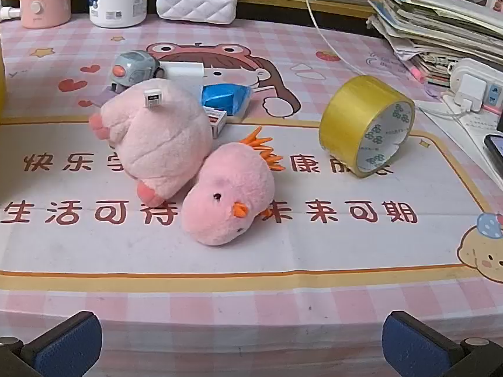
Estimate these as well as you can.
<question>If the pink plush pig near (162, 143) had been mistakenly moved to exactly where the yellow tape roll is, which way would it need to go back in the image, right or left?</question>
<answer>left</answer>
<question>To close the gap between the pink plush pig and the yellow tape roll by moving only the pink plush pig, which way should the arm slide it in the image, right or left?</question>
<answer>right</answer>
